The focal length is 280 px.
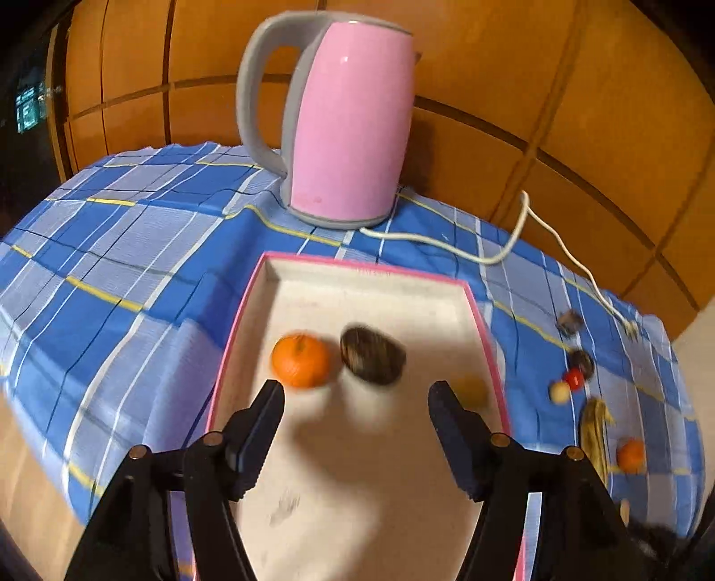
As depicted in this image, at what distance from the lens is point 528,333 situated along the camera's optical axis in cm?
26.9

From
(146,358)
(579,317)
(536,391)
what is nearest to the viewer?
(146,358)

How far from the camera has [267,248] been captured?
0.874 ft

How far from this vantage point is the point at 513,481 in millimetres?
53

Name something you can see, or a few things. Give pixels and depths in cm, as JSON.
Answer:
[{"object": "tray", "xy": [357, 491], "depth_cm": 14.3}]

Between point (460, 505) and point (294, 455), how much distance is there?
11.8 centimetres

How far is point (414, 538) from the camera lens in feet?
0.414

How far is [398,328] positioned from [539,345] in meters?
0.177

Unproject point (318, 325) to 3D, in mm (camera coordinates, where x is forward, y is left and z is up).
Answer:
(218, 29, -11)

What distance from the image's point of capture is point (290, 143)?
24.0 cm

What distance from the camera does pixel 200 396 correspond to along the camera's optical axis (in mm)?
153

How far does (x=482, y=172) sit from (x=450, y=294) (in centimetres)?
27.9

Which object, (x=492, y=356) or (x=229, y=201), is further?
(x=229, y=201)

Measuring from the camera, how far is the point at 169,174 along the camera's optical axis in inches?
14.21

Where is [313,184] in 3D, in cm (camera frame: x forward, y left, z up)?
(26.7, 4.5, 13.4)

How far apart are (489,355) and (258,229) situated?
255mm

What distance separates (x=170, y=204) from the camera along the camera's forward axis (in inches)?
11.67

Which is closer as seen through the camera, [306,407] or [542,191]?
[306,407]
